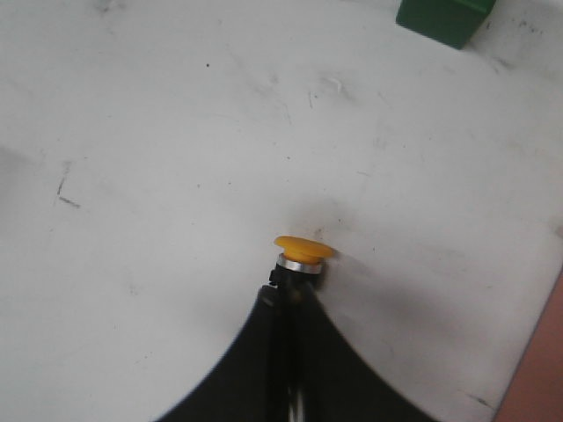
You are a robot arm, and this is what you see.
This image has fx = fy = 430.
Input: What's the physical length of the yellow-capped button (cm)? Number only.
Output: 3.4
